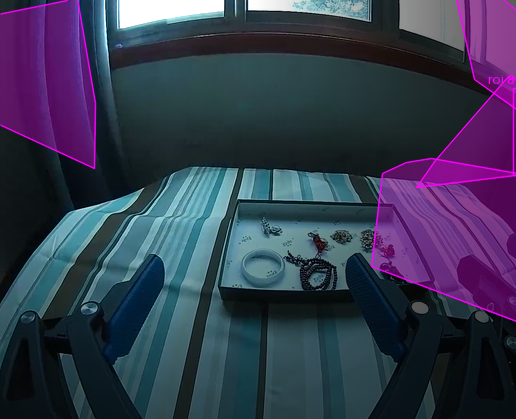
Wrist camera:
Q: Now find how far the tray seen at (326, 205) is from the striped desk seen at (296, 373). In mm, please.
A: 319 millimetres.
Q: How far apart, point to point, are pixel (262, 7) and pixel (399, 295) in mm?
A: 994 millimetres.
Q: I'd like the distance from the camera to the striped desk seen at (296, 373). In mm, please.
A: 244 millimetres.
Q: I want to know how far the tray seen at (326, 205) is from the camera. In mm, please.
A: 472 millimetres.
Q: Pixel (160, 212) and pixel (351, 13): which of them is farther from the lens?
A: Pixel (351, 13).
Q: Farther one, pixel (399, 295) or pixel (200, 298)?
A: Pixel (200, 298).
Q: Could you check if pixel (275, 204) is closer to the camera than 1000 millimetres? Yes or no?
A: Yes.
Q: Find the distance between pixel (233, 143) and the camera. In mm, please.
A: 867 millimetres.
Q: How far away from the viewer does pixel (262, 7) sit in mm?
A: 690 millimetres.
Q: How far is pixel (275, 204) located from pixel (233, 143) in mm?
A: 470 millimetres.
